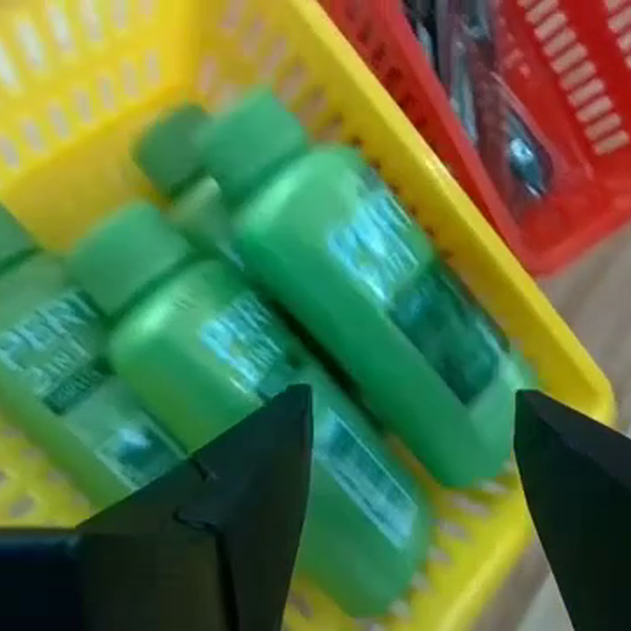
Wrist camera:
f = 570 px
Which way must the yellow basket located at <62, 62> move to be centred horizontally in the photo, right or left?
right
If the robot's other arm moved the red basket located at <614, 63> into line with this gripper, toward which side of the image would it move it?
left
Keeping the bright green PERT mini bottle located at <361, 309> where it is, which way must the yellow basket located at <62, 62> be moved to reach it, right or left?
right
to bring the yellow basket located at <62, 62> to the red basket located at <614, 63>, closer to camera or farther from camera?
farther
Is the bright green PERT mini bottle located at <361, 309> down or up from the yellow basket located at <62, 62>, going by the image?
down
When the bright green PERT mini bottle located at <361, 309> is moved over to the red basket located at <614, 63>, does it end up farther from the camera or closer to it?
farther
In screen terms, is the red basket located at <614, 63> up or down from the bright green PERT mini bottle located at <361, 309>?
up
